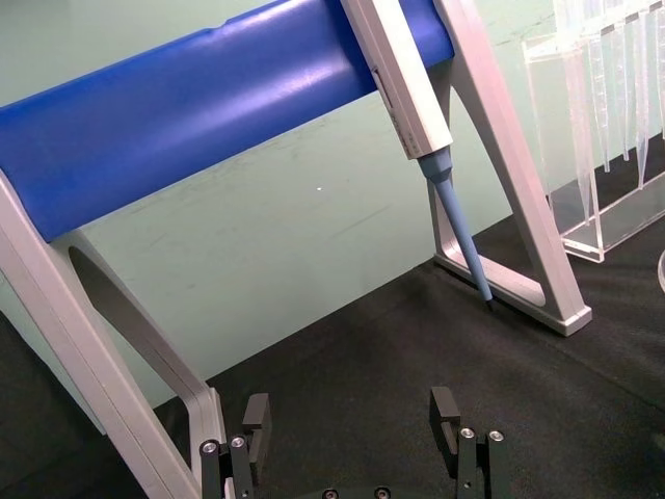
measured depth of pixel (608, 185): 0.439 m
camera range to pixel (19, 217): 0.204 m
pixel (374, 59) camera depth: 0.231 m
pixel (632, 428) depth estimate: 0.226 m
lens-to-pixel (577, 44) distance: 0.298 m
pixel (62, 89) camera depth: 0.213 m
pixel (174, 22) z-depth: 0.569 m
